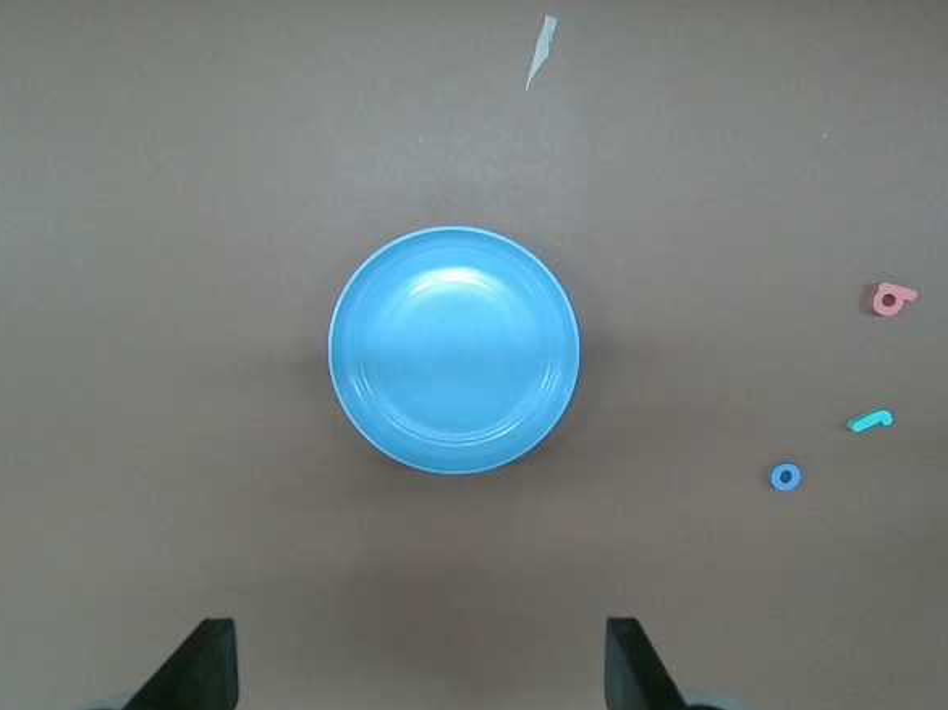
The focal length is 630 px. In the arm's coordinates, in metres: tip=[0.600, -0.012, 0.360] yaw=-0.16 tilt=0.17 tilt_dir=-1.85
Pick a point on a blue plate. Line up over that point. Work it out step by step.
Blue plate: pixel (455, 340)
Spot straight below the gripper: (458, 357)
Gap right in the picture ~ -0.002 m
Gap up in the picture ~ 0.014 m
Picture right, in the arm's axes = (cos(yaw), sin(yaw)) = (cos(-0.16), sin(-0.16)) = (0.987, -0.159)
Picture up, in the arm's axes = (-sin(yaw), cos(yaw)) = (0.159, 0.987)
Move = gap right * picture right + gap up * picture up = -0.002 * (0.987, -0.159) + 0.014 * (0.159, 0.987) = (0.000, 0.014) m
New position = tip + move = (0.600, -0.012) + (0.000, 0.014) = (0.600, 0.002) m
Length of the move = sqrt(0.000**2 + 0.014**2) = 0.014 m
Lined up before moving (within 0.02 m)? 0.014 < 0.02, so yes
